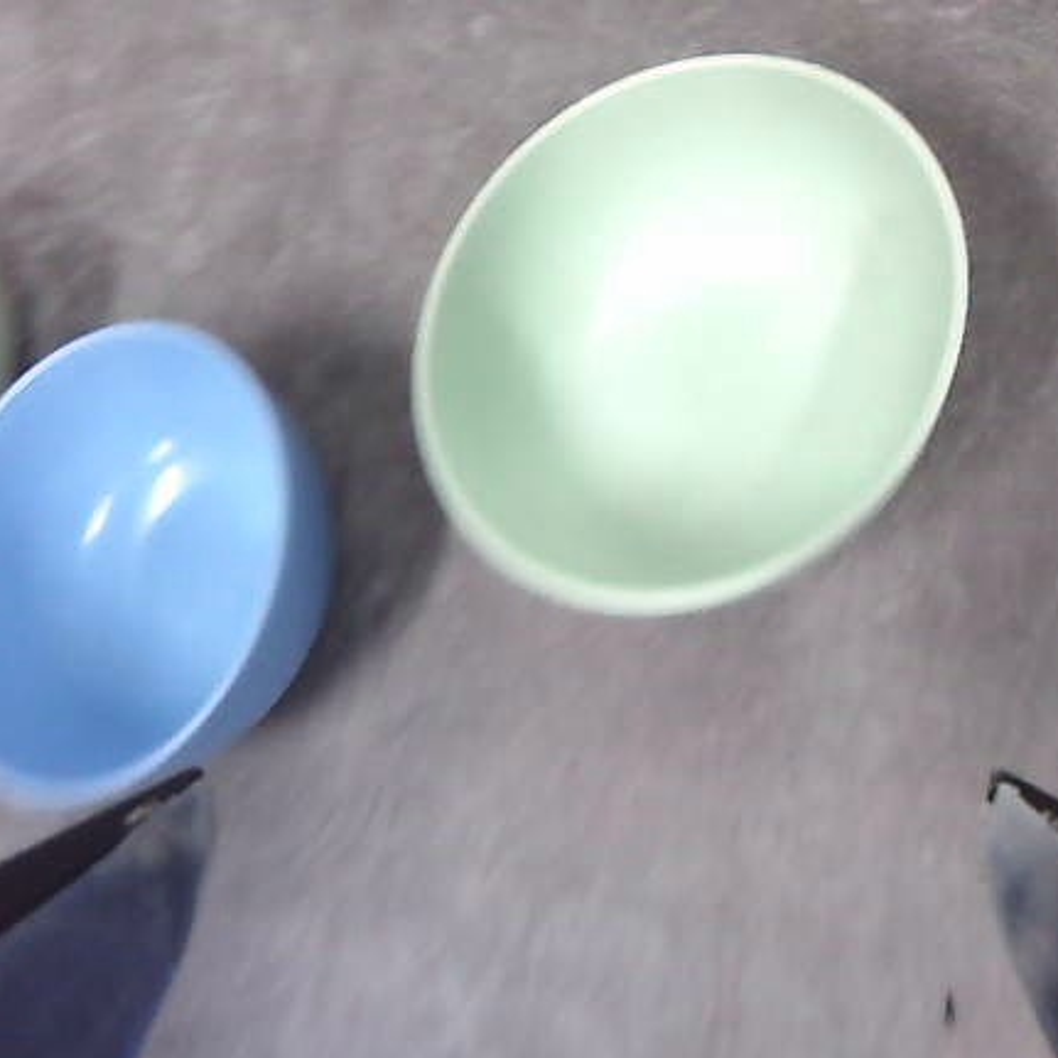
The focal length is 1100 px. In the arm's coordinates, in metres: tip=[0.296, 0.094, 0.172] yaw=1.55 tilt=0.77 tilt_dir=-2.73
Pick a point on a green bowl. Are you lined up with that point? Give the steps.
Green bowl: pixel (688, 332)
Spot straight below the gripper: (833, 875)
Gap right in the image ~ -0.031 m
Gap up in the image ~ 0.150 m
Image right, in the arm's axes = (cos(yaw), sin(yaw)) = (cos(1.55), sin(1.55)) = (0.021, 1.000)
Image up, in the arm's axes = (-sin(yaw), cos(yaw)) = (-1.000, 0.021)
Move = gap right * image right + gap up * image up = -0.031 * (0.021, 1.000) + 0.150 * (-1.000, 0.021) = (-0.151, -0.028) m
New position = tip + move = (0.296, 0.094) + (-0.151, -0.028) = (0.145, 0.066) m
Length of the move = sqrt((-0.151)**2 + (-0.028)**2) = 0.154 m
Lined up (within 0.02 m)? 0.154 >= 0.02, so no
